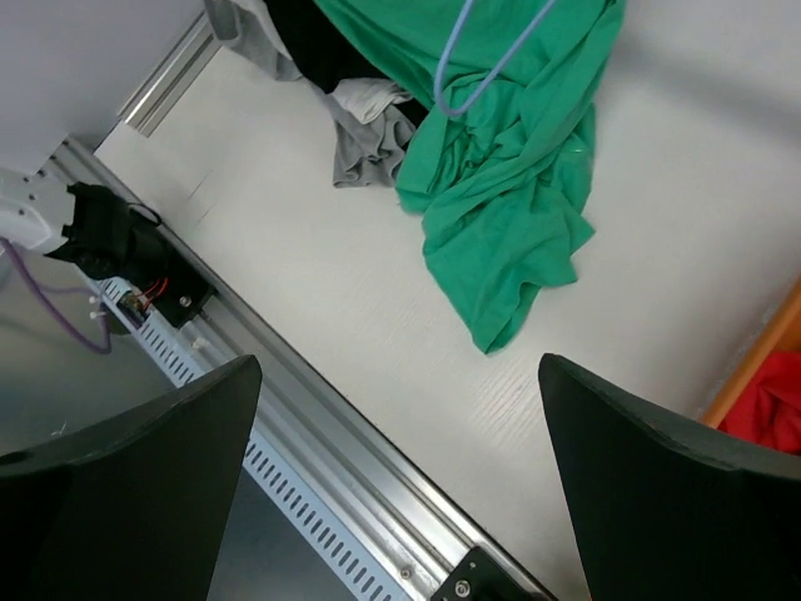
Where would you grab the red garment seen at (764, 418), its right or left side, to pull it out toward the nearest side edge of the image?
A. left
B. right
B
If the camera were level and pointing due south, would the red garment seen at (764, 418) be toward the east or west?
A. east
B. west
B
